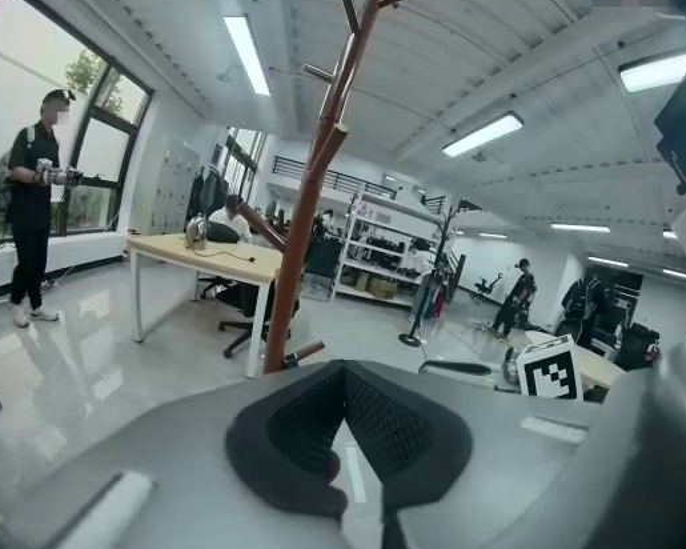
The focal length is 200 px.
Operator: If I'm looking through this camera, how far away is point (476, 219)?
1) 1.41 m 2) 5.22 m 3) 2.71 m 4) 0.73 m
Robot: 2
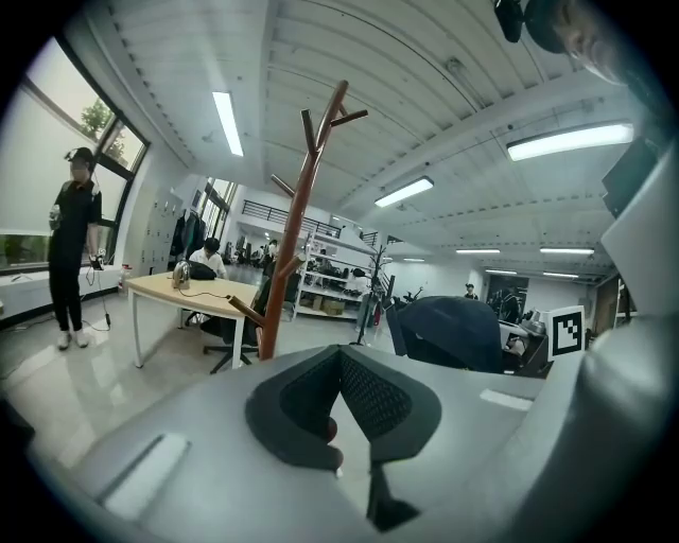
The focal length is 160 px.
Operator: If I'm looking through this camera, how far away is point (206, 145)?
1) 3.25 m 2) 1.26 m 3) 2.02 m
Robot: 3
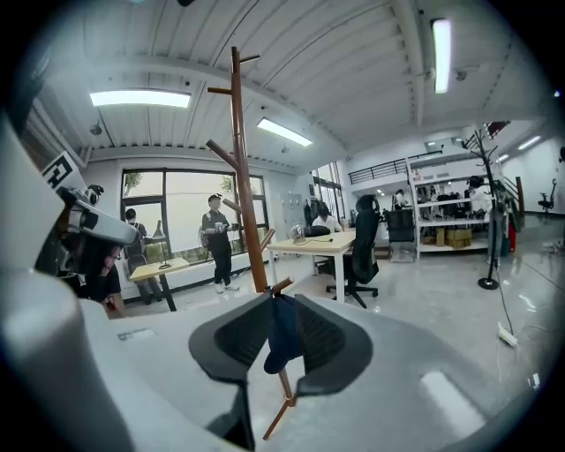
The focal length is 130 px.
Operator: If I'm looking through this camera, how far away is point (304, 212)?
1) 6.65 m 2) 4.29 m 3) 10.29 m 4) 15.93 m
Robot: 2
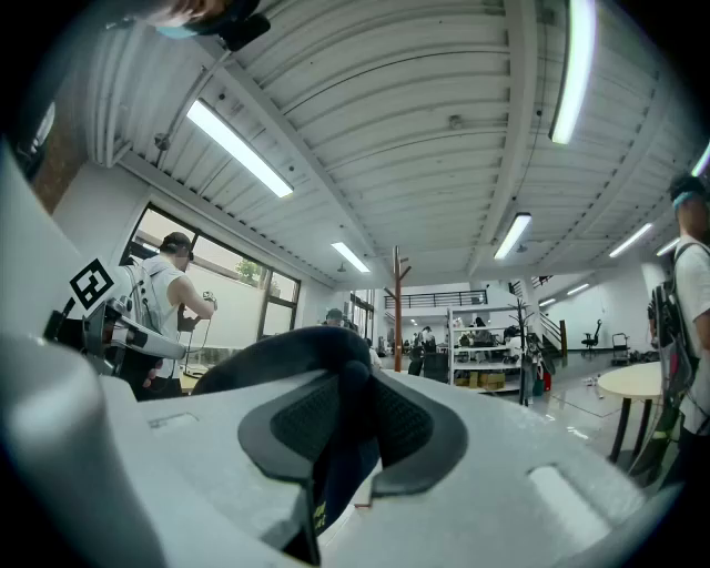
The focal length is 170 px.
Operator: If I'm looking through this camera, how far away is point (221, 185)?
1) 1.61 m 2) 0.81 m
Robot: 1
